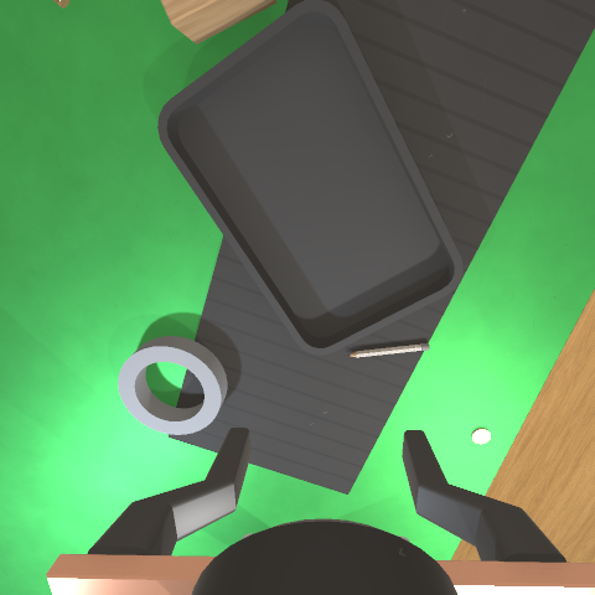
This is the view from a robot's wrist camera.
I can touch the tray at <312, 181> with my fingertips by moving 1.4 centimetres to the left, 8.8 centimetres up and 24.2 centimetres forward.
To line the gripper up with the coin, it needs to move 17.9 centimetres to the right.
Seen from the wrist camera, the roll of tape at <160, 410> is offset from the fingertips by 19.0 centimetres to the left.
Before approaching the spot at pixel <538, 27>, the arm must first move 16.7 centimetres to the right and 20.5 centimetres up.
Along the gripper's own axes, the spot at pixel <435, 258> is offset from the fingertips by 10.4 centimetres to the right, 1.7 centimetres up and 24.0 centimetres forward.
